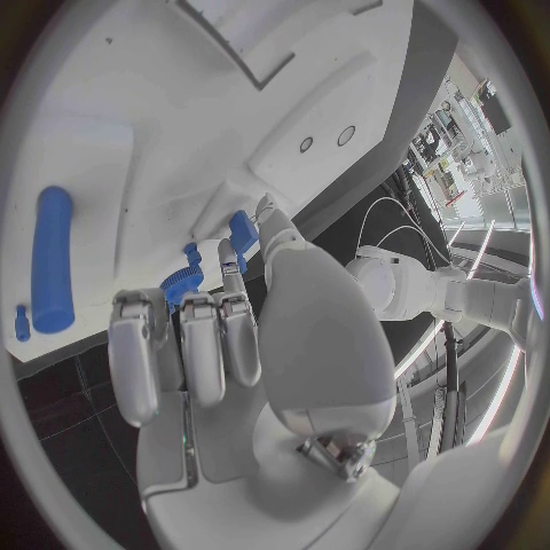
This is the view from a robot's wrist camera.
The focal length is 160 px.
whats closer to the camera the spot at pixel column 166, row 191 or the small blue gear at column 177, row 283 The spot at pixel column 166, row 191.
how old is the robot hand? Can't tell the hand's age from a photo.
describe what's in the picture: A fisheye view of a grey and white robot hand reaching toward blue parts on a white molded surface, with a bright workspace in the background.
How far is the spot at pixel column 303, row 156 from where the picture was taken? ~0.115m.
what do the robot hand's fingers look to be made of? Metal and hard plastic
